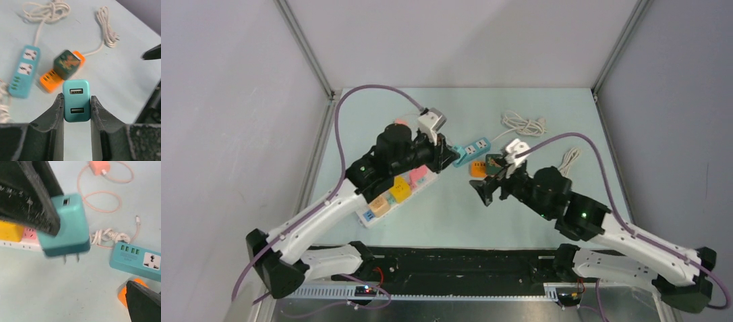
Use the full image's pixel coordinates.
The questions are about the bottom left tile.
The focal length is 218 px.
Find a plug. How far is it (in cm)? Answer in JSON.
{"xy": [66, 227], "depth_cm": 16.8}
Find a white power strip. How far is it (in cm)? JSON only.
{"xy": [15, 245], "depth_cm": 46.4}
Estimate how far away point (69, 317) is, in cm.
41.3
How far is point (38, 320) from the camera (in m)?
0.410
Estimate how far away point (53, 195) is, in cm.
17.6
